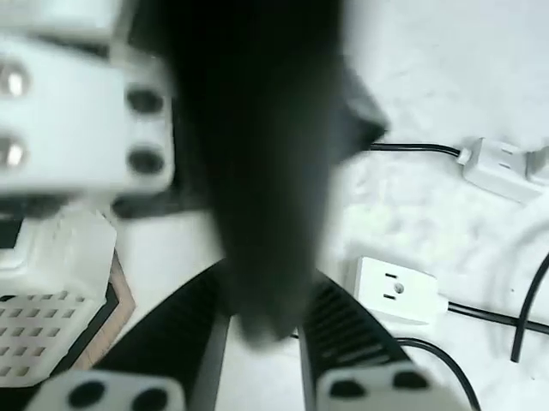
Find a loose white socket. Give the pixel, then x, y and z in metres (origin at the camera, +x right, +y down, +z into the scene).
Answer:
[398,290], at (0.063, 0.047, 0.212)

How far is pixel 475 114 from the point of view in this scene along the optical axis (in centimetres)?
28.8

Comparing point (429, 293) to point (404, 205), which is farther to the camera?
point (404, 205)

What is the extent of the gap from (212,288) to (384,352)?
51 millimetres

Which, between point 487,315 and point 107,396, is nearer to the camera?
point 107,396

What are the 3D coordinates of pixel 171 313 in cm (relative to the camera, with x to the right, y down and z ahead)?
(-2.8, 2.8, 9.9)

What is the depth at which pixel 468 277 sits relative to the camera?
0.239 m

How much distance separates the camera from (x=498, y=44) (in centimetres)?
31.7

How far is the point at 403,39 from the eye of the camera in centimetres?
31.1

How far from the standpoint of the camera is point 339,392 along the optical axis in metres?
0.074

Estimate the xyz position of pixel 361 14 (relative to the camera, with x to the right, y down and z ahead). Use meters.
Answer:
(0.065, -0.156, 0.318)

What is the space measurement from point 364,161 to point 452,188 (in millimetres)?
62

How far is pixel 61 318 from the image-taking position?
0.643 ft

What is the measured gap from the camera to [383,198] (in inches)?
10.08

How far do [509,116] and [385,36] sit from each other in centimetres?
11.3

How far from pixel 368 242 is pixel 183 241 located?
0.376 feet

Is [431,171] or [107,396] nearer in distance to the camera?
[107,396]

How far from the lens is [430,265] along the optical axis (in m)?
0.241
